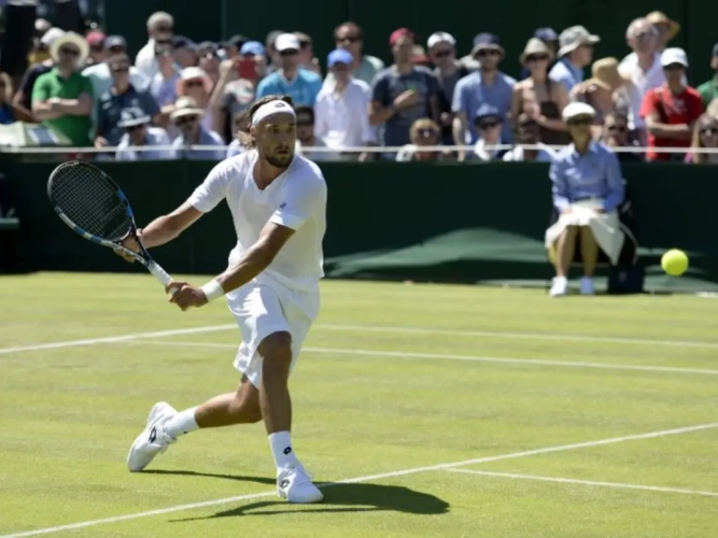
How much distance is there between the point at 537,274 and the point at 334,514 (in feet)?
36.6

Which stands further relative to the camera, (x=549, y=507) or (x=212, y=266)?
(x=212, y=266)

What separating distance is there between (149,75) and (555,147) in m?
6.49

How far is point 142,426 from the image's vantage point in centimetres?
1008

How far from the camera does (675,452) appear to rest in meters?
9.19

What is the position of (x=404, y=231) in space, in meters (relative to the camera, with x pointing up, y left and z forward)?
(0.39, -0.47, 19.25)

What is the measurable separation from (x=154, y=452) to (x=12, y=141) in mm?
13266

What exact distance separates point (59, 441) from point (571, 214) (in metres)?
9.05

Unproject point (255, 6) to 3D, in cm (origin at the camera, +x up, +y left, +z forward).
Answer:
(365, 144, 2563)

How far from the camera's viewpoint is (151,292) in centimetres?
1839

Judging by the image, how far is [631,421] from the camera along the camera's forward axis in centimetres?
1022

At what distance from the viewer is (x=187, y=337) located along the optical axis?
572 inches

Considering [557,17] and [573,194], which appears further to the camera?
[557,17]

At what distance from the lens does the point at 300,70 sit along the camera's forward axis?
2023 centimetres

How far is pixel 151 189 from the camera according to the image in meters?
20.4

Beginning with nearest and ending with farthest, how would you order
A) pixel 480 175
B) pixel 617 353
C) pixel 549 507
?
pixel 549 507, pixel 617 353, pixel 480 175

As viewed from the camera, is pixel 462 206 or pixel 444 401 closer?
pixel 444 401

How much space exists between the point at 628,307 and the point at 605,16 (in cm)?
689

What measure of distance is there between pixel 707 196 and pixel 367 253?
3.80m

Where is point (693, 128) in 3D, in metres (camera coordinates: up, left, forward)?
(1.35, -3.23, 17.73)

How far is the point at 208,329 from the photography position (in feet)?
49.6

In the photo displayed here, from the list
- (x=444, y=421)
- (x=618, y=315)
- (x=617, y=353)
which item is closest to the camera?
(x=444, y=421)

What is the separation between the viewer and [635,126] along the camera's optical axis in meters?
18.7
